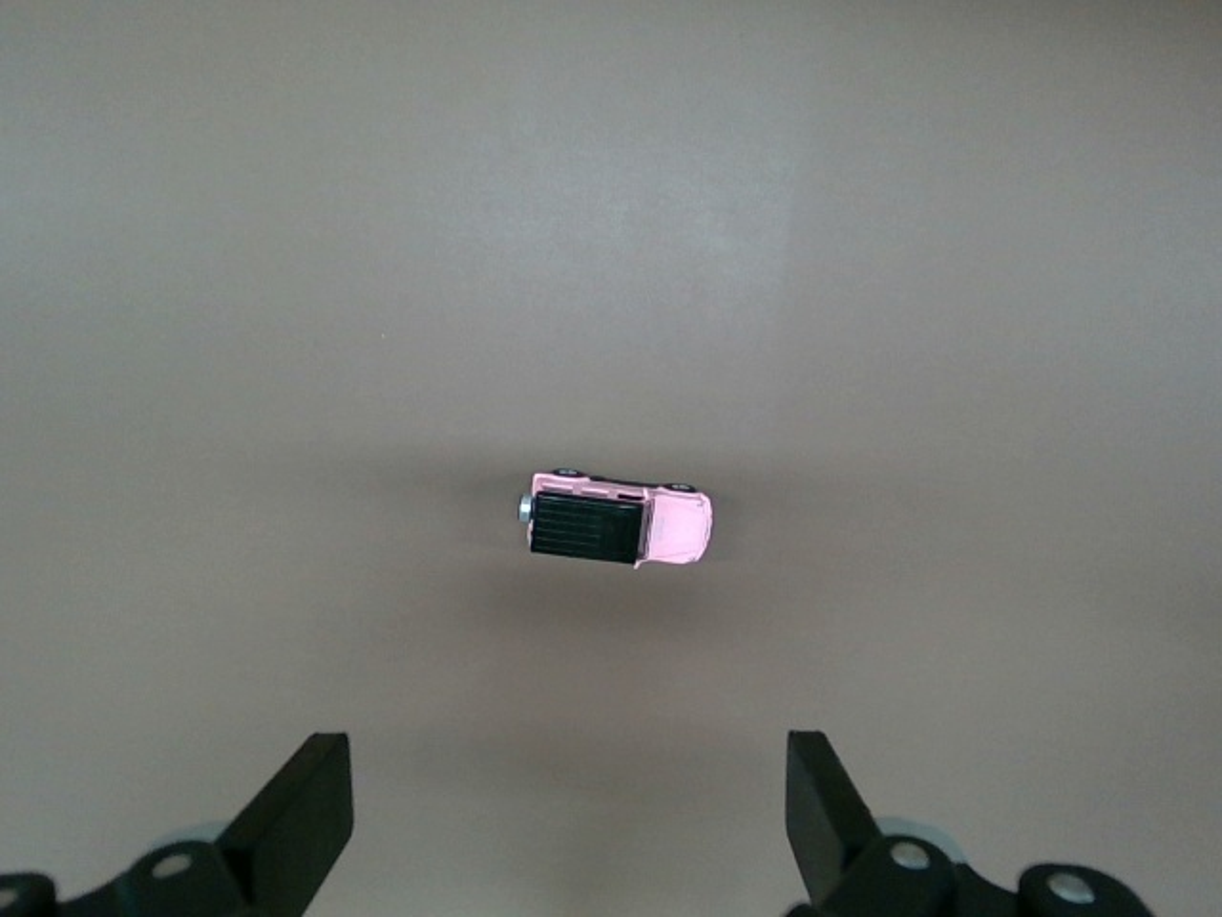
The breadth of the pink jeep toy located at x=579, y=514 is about 5.3 centimetres.
